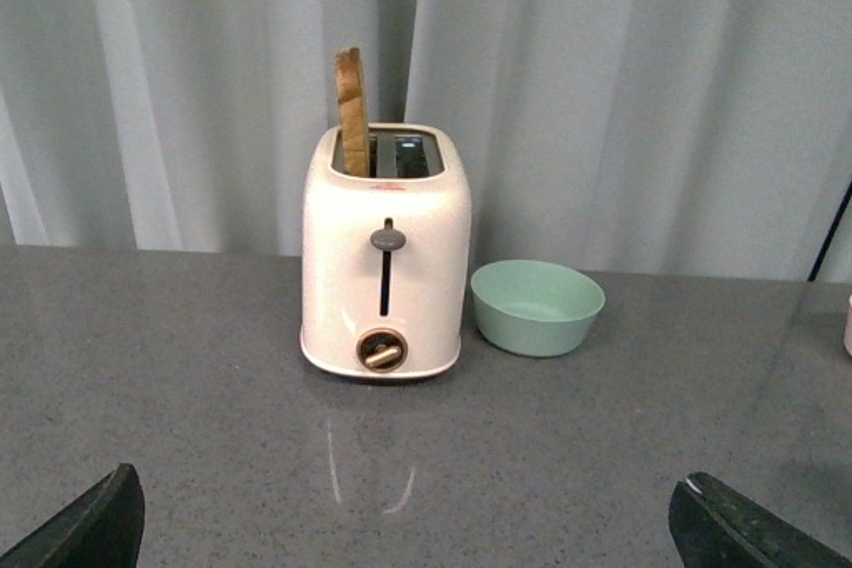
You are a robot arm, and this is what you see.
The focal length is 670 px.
Please work out how wide the cream toaster at pixel (x=385, y=235) is. -> about 123 mm
